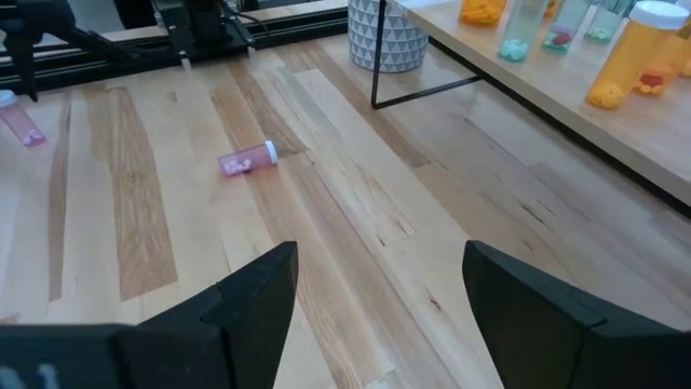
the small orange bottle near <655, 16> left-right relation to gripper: Right.
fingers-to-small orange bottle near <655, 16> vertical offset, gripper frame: Up: 0.082 meters.
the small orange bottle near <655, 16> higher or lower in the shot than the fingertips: Higher.
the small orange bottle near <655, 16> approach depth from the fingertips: 0.125 meters.
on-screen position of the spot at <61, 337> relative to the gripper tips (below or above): Below.
